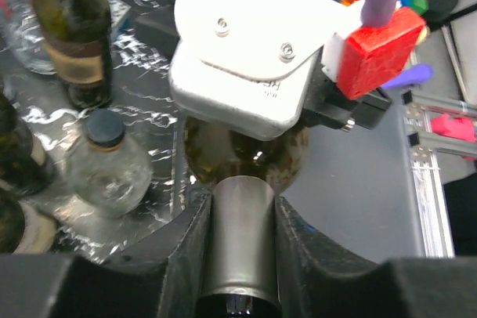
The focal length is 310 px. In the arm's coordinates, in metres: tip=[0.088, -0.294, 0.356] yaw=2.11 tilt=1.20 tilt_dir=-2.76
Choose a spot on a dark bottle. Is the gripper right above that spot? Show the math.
Dark bottle: at (78, 37)
Where the gripper would land: (241, 202)
Offset right in the picture: about -0.116 m
Offset up in the picture: about 0.187 m
Picture right, in the arm's axes = (cos(yaw), sin(yaw)) = (cos(2.11), sin(2.11)) = (-0.513, 0.858)
Picture up, in the arm's axes = (-sin(yaw), cos(yaw)) = (-0.858, -0.513)
Move = offset right * picture right + offset up * picture up = -0.116 * (-0.513, 0.858) + 0.187 * (-0.858, -0.513) = (-0.101, -0.195) m
Target = tip + move = (0.088, -0.294) + (-0.101, -0.195) = (-0.013, -0.489) m
Length of the move = sqrt((-0.101)^2 + (-0.195)^2) = 0.220 m
Lined up (within 0.02 m)? 0.220 >= 0.02, so no
